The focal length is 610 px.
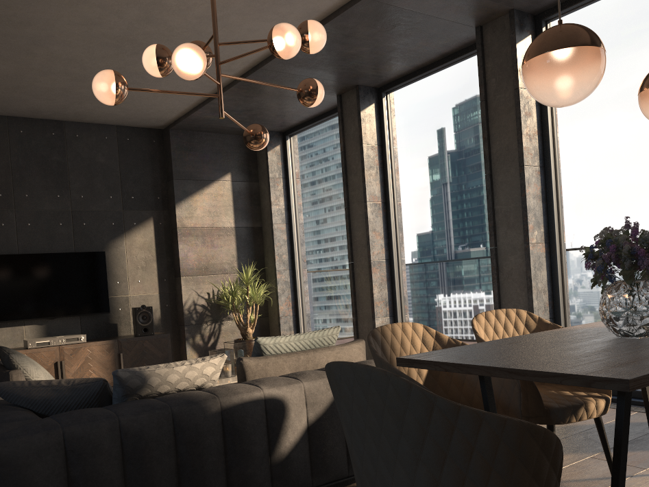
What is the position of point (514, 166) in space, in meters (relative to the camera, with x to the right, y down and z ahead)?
(1.50, -0.60, 4.85)

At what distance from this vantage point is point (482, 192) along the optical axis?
5450mm

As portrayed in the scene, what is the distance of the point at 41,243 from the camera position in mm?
6705

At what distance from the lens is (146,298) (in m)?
7.32

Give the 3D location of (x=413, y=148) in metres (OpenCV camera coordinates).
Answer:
(0.89, -0.94, 6.15)

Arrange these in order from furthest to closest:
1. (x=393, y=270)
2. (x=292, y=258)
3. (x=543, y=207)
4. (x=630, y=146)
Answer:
(x=292, y=258), (x=393, y=270), (x=543, y=207), (x=630, y=146)

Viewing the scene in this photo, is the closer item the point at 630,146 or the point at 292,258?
the point at 630,146

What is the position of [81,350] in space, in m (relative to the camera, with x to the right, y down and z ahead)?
(-2.58, 1.14, 6.33)

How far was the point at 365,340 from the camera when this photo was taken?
639 centimetres

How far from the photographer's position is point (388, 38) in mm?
5216

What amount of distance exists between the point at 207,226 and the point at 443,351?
5981mm

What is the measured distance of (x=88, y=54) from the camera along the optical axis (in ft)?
17.0

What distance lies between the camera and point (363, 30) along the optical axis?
5008 mm

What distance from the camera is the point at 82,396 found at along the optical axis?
250 centimetres

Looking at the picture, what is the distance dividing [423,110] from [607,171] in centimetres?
203

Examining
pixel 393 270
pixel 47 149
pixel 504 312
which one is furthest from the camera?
pixel 47 149

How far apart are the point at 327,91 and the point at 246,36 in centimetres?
159

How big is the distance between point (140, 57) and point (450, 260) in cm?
331

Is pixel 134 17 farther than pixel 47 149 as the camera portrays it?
No

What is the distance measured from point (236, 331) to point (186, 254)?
1.19 meters

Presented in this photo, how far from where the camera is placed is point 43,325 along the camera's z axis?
6.63m

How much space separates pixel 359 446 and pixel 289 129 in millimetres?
6761

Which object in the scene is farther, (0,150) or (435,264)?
(0,150)
